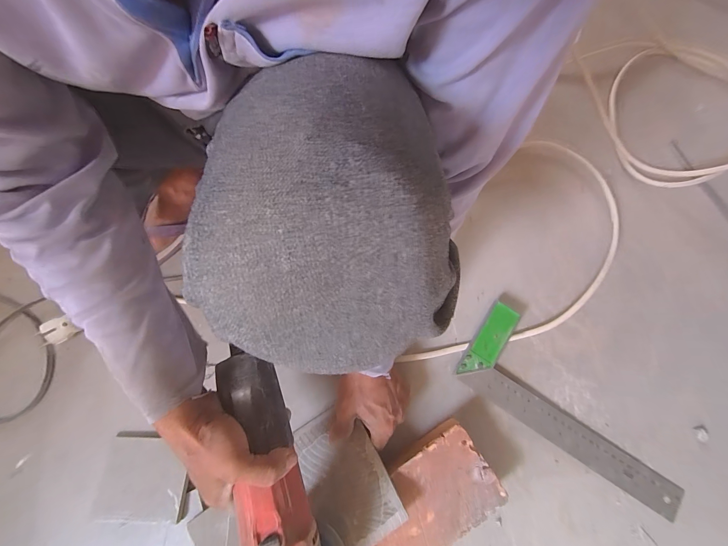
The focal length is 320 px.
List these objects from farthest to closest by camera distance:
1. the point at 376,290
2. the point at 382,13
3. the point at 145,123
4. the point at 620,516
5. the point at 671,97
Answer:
the point at 671,97, the point at 620,516, the point at 145,123, the point at 382,13, the point at 376,290

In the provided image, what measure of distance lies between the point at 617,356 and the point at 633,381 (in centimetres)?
3.5

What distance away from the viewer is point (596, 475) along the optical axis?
0.404m

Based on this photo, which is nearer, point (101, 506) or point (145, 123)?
point (145, 123)

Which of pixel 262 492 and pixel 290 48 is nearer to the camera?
pixel 290 48

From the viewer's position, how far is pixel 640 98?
573 mm

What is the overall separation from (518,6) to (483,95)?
1.91 inches

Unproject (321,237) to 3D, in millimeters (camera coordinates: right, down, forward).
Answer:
(-13, -11, 99)

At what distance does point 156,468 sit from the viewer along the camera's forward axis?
16.31 inches

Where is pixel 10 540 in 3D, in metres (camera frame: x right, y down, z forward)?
(-0.429, 0.325, 0.387)

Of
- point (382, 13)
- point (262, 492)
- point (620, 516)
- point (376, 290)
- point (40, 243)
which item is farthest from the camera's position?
point (620, 516)

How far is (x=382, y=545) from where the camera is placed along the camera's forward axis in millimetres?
350

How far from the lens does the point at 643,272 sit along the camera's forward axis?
1.635ft

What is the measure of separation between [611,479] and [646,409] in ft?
0.344

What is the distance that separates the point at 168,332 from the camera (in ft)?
0.949

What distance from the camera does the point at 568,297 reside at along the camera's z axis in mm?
471

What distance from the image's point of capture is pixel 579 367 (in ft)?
1.467

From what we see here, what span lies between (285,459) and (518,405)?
31.1cm

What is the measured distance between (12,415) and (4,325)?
13.4cm

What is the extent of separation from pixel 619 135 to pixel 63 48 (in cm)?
70.8

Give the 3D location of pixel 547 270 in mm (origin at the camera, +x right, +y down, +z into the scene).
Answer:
(288, -3, 502)

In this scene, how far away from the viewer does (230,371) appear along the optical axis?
0.322 meters
